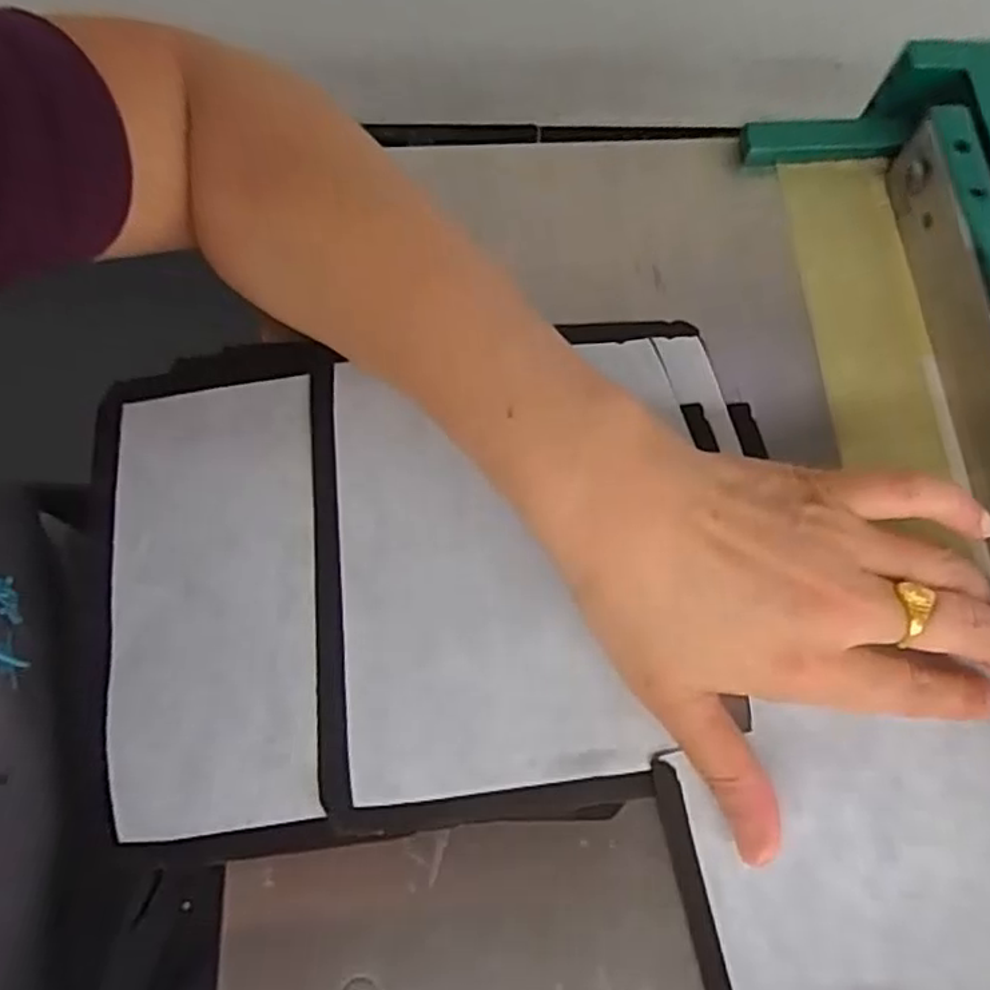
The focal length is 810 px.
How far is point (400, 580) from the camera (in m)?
0.276
